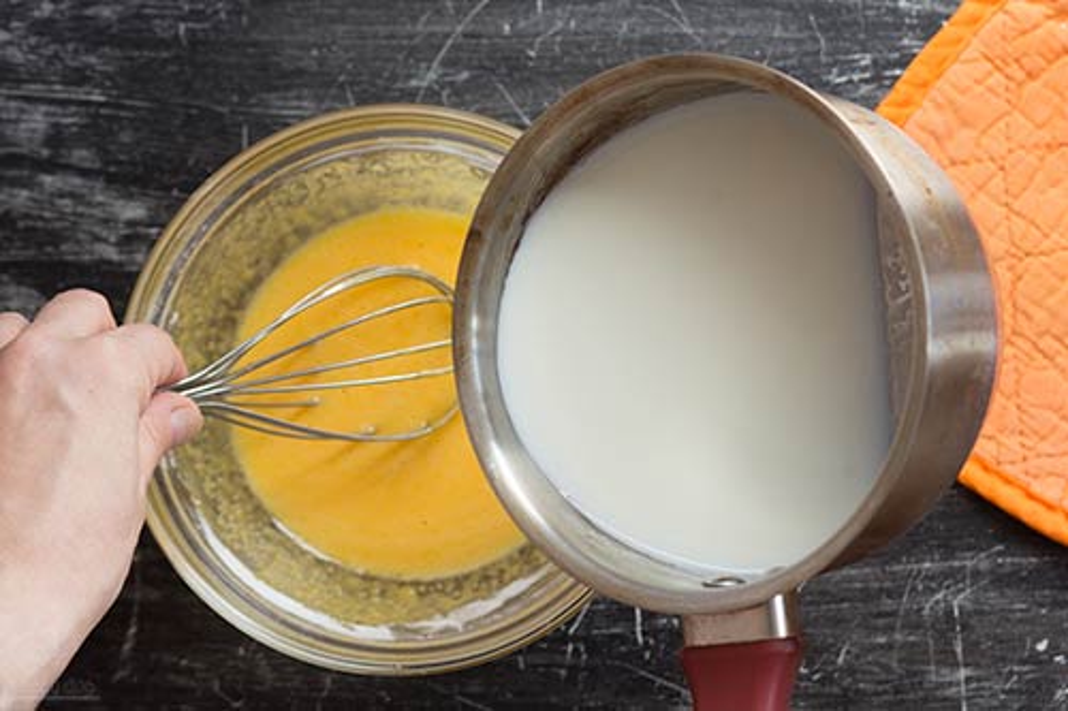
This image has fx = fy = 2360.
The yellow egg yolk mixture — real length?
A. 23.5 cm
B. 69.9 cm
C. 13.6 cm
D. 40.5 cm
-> C
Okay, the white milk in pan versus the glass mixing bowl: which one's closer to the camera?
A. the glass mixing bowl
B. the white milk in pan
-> B
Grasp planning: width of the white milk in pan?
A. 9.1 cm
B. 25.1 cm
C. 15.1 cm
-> C
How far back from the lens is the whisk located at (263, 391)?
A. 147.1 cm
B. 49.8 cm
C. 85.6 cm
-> C
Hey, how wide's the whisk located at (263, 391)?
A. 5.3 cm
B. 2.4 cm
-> A
